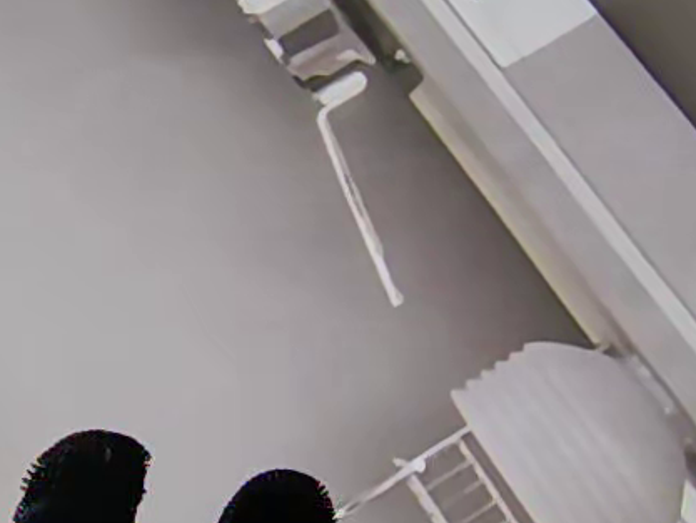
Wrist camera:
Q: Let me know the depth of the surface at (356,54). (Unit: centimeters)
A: 50.4 centimeters.
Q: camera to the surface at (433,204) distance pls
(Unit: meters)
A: 0.484 meters.
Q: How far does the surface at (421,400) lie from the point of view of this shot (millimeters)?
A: 453 millimeters.
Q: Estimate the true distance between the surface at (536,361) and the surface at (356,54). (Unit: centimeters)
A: 18.4 centimeters.
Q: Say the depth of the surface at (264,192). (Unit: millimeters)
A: 479 millimeters.
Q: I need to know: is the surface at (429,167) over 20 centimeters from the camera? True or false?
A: True.
